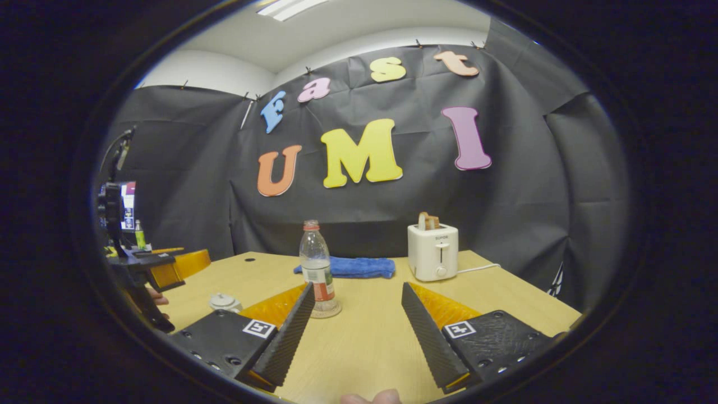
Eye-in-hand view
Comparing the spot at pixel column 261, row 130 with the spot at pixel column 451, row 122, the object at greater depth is the spot at pixel column 261, row 130.
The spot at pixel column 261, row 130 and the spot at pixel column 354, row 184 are 103 cm apart.
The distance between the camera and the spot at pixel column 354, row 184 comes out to 78 cm.
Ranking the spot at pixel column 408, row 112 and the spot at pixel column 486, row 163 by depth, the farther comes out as the spot at pixel column 408, row 112.
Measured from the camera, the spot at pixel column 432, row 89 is 65 cm away.
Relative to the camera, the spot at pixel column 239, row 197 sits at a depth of 111 cm.
